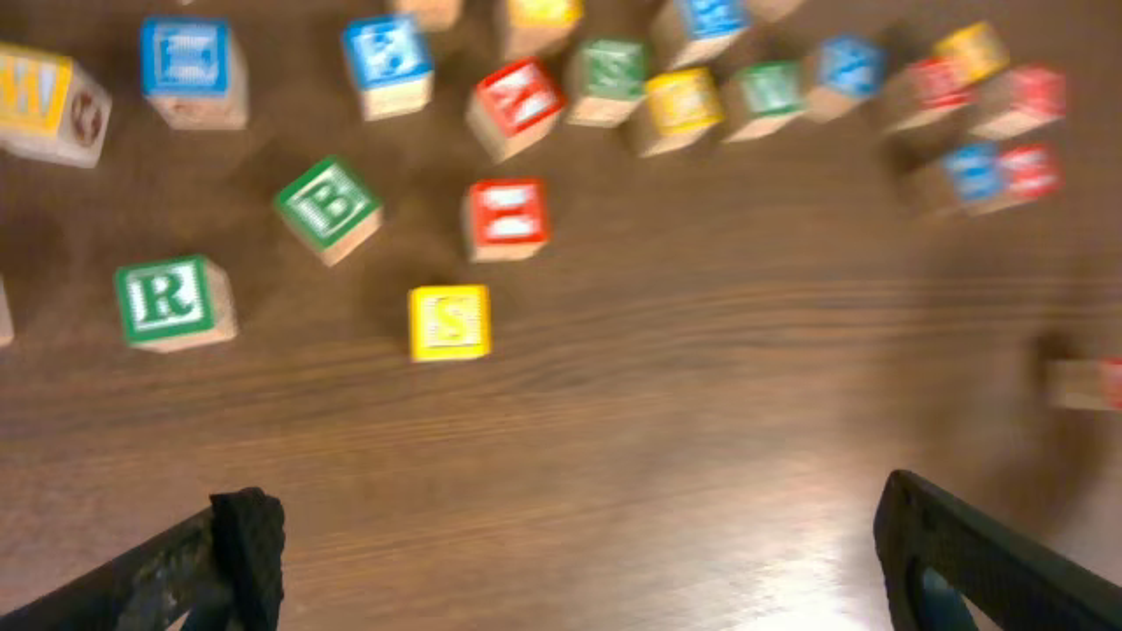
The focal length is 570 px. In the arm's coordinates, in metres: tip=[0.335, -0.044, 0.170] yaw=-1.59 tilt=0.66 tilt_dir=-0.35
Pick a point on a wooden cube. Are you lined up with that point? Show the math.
Wooden cube: at (56, 106)
Going straight down, the gripper lands at: (465, 449)
Gap right in the picture ≈ -0.163 m
Gap up in the picture ≈ 0.129 m
Picture right, in the arm's axes = (cos(yaw), sin(yaw)) = (cos(-1.59), sin(-1.59)) = (-0.019, -1.000)
Picture up, in the arm's axes = (-sin(yaw), cos(yaw)) = (1.000, -0.019)
Move = gap right * picture right + gap up * picture up = -0.163 * (-0.019, -1.000) + 0.129 * (1.000, -0.019) = (0.132, 0.161) m
Goal = tip + move = (0.335, -0.044) + (0.132, 0.161) = (0.467, 0.117) m
Distance to move = sqrt(0.132^2 + 0.161^2) = 0.208 m
Lined up (within 0.02 m)? 0.208 >= 0.02, so no
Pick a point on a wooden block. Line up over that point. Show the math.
Wooden block: at (328, 207)
Going straight down, the gripper lands at: (465, 449)
Gap right in the picture ≈ -0.064 m
Gap up in the picture ≈ 0.099 m
Picture right, in the arm's axes = (cos(yaw), sin(yaw)) = (cos(-1.59), sin(-1.59)) = (-0.019, -1.000)
Picture up, in the arm's axes = (-sin(yaw), cos(yaw)) = (1.000, -0.019)
Move = gap right * picture right + gap up * picture up = -0.064 * (-0.019, -1.000) + 0.099 * (1.000, -0.019) = (0.100, 0.062) m
Goal = tip + move = (0.335, -0.044) + (0.100, 0.062) = (0.435, 0.018) m
Distance to move = sqrt(0.100^2 + 0.062^2) = 0.118 m
Lined up already (within 0.02 m)? 0.118 >= 0.02, so no
